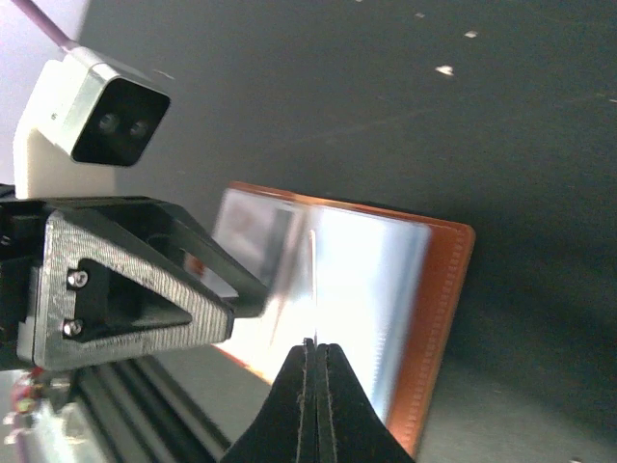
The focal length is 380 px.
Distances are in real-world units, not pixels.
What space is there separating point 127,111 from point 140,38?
311mm

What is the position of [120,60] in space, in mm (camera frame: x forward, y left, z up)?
(429, 211, 198)

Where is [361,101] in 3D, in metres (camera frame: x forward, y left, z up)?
(0.200, -0.030, 0.070)

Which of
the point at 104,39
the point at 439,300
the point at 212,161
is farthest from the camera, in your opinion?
the point at 104,39

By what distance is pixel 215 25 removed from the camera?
309mm

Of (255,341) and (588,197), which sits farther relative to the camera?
(255,341)

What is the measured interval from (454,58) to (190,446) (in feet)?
0.884

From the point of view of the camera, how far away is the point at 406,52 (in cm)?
18.8

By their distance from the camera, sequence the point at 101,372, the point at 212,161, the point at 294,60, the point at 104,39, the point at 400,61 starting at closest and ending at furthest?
the point at 400,61 < the point at 294,60 < the point at 212,161 < the point at 101,372 < the point at 104,39

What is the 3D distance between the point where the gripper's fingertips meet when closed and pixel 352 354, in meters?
0.078

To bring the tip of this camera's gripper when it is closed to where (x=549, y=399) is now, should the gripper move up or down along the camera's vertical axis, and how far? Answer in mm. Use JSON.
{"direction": "down", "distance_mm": 24}

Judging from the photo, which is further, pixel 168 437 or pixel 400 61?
pixel 168 437

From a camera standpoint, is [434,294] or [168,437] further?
[168,437]

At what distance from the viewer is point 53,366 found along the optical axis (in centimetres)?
14.7

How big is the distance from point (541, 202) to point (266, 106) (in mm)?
174

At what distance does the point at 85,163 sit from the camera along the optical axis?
159mm

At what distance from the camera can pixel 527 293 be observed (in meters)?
0.137

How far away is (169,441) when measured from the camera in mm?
256

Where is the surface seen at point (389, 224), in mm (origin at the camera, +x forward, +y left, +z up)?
(170, -38, 4)

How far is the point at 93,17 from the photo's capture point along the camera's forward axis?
524mm

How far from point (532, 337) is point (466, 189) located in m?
0.062

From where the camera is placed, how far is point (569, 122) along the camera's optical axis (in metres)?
0.138

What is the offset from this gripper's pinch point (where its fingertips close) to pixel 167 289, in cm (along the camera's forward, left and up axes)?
(4.9, 5.6, 1.1)

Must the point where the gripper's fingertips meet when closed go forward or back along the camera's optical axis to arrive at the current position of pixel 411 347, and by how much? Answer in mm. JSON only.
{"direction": "forward", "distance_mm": 61}

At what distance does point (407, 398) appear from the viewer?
0.154 m

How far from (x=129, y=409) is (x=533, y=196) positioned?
0.307 meters

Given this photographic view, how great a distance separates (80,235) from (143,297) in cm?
5.2
